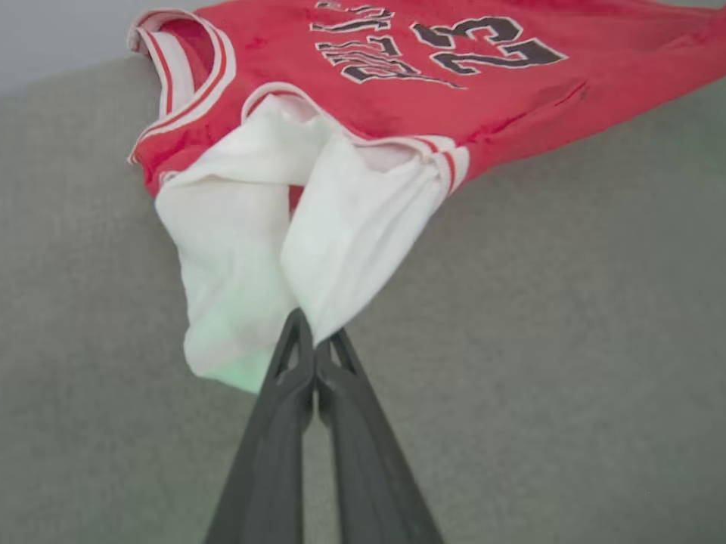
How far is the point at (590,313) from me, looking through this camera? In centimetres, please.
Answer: Depth: 23.9 centimetres.
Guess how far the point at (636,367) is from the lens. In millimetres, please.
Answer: 235 millimetres or so.
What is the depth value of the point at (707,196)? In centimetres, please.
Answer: 29.8 centimetres.
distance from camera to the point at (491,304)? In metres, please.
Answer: Roughly 0.227 metres.
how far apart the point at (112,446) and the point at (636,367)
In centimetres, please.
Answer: Somewhere around 29.2 centimetres.
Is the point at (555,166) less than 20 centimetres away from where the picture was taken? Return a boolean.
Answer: false
